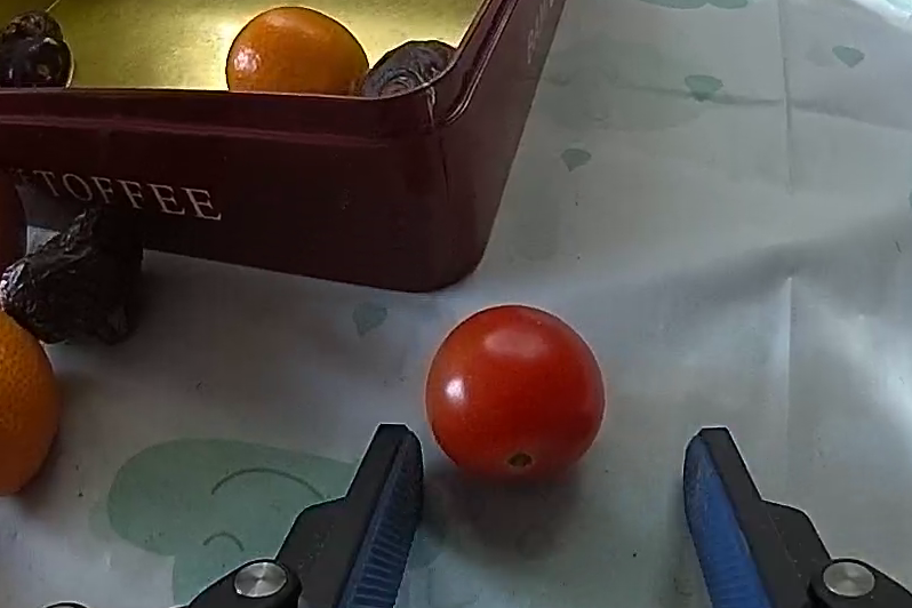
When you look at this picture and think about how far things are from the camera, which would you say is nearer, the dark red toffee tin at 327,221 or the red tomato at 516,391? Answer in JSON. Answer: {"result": "red tomato"}
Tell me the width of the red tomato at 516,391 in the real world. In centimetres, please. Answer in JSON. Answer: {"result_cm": 3.0}
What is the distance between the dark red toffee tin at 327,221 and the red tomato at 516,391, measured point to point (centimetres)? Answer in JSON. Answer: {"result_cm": 5.7}
